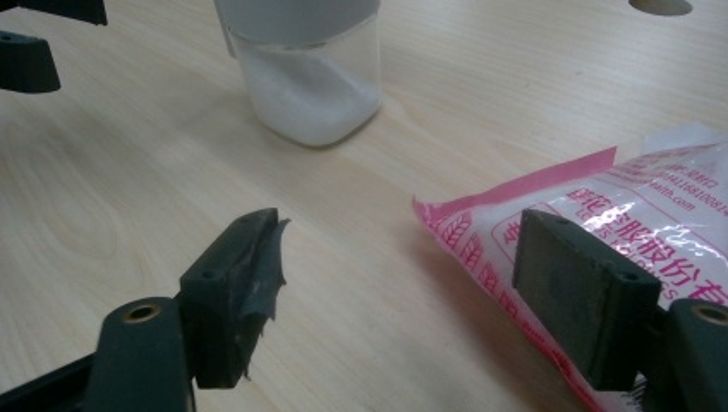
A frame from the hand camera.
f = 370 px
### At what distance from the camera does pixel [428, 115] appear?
The camera is separated from pixel [428, 115] by 24.7 centimetres.

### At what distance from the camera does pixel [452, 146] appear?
The camera is separated from pixel [452, 146] by 22.7 centimetres.

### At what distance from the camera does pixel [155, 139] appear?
The camera is separated from pixel [155, 139] by 24.8 centimetres.

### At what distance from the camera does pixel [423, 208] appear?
The camera is separated from pixel [423, 208] by 17.6 centimetres.

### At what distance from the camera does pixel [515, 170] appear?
The camera is separated from pixel [515, 170] by 21.1 centimetres.

